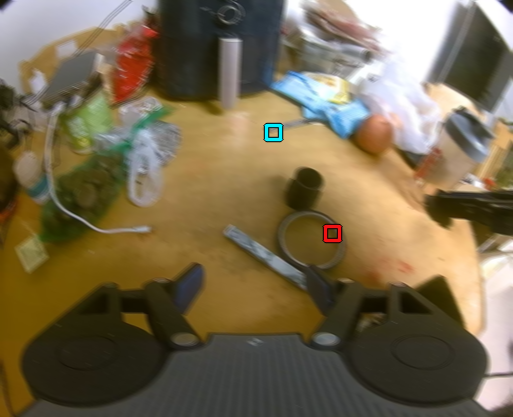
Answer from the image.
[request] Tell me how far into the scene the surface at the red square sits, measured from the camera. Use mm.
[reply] 311
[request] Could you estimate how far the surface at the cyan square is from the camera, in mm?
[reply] 415
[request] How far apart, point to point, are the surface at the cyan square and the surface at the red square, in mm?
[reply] 214
